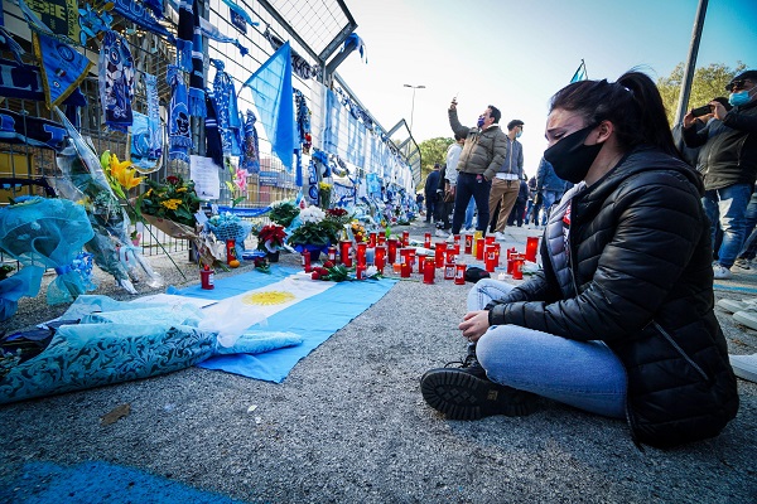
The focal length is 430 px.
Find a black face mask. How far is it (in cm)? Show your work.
Position in the image: (573, 155)
Opposite edges: (555, 174), (596, 125)
Span in pixels = √((596 - 555)² + (174 - 125)²) = 64 px
Real span ≈ 14.7 cm
Depth = focal length × real span / span in pixels = 430 × 14.7 / 64 = 98.8 cm
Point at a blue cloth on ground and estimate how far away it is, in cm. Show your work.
Position in the image: (292, 320)
Opposite edges: (201, 363), (395, 282)
Span in pixels = √((395 - 201)² + (363 - 282)²) = 210 px
Real span ≈ 77.7 cm
Depth = focal length × real span / span in pixels = 430 × 77.7 / 210 = 159.1 cm
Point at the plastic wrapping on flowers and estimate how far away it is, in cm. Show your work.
Position in the image: (101, 212)
Opposite edges: (56, 107), (135, 292)
Span in pixels = √((135 - 56)² + (292 - 107)²) = 201 px
Real span ≈ 77.9 cm
Depth = focal length × real span / span in pixels = 430 × 77.9 / 201 = 166.7 cm
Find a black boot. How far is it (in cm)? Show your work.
Position in the image: (472, 392)
Opposite edges: (420, 381), (536, 406)
Span in pixels = √((536 - 420)² + (406 - 381)²) = 119 px
Real span ≈ 26.3 cm
Depth = focal length × real span / span in pixels = 430 × 26.3 / 119 = 95.0 cm
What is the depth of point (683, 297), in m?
0.801
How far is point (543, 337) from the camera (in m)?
0.888
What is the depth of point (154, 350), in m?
1.067
